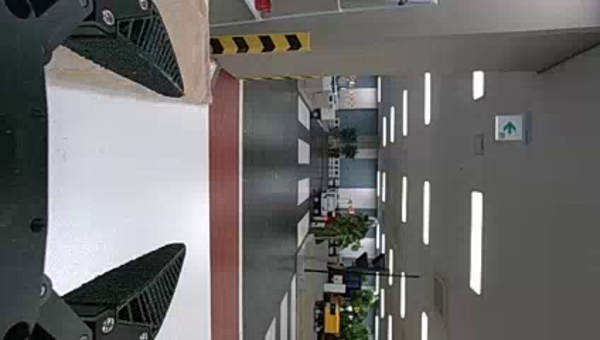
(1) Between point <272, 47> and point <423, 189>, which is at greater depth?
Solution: point <423, 189>
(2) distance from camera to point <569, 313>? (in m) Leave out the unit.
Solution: 2.27
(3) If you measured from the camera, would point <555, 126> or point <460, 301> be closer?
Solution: point <555, 126>
